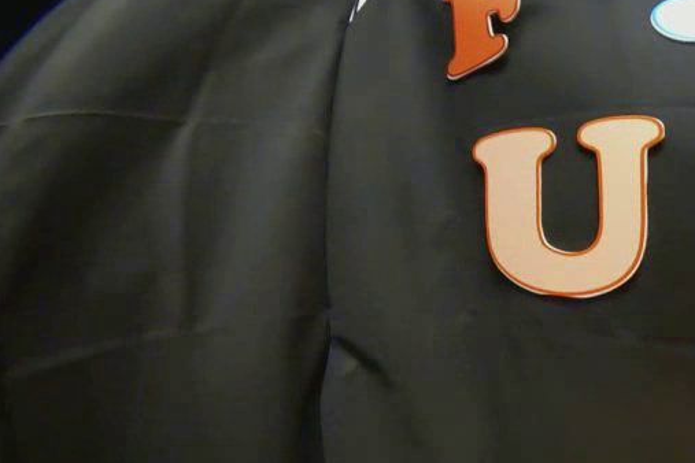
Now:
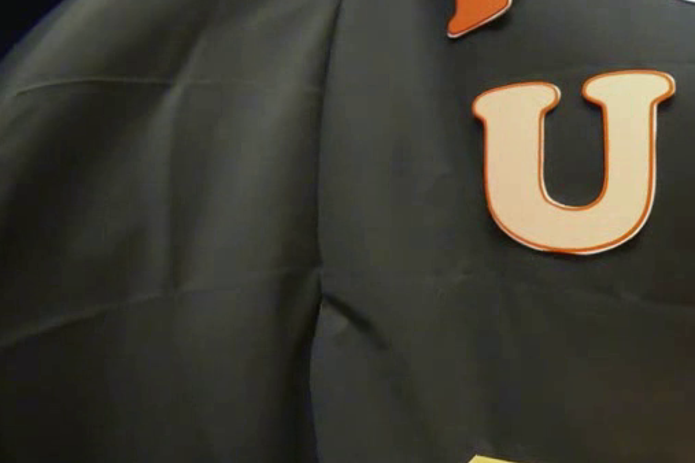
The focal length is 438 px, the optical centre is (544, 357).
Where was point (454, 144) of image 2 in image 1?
[457, 188]
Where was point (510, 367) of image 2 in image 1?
[513, 404]
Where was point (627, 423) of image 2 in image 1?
[626, 456]
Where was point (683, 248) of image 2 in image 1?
[675, 289]
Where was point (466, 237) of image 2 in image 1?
[470, 281]
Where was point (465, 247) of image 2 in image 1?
[469, 290]
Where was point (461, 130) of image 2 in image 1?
[463, 175]
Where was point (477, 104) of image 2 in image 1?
[477, 150]
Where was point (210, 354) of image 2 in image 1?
[225, 390]
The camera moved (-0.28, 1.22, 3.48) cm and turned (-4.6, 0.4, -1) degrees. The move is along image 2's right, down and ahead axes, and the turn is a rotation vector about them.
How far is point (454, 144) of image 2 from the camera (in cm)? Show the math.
In image 1: (457, 188)
Lens distortion: too large to triangulate
Estimated depth ≈ 59.1 cm
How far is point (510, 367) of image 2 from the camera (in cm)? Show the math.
In image 1: (513, 404)
Lens distortion: small
Corrected for the turn = (513, 404) rotated by (4.6, -0.4, 1) degrees = (510, 368)
Shift in y = 368 − 367 = 1 px, too small to triangulate
Estimated depth ≈ 70.8 cm
